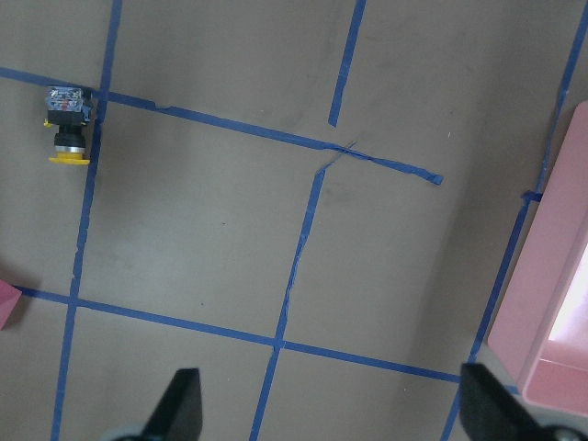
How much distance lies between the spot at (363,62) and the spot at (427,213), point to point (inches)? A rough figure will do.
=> 7 in
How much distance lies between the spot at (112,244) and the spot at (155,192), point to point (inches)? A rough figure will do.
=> 3 in
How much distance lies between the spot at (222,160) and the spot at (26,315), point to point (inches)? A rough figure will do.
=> 12 in
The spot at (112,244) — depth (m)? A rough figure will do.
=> 0.48 m
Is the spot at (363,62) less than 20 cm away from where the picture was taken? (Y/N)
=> N
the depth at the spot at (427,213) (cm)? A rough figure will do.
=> 48 cm
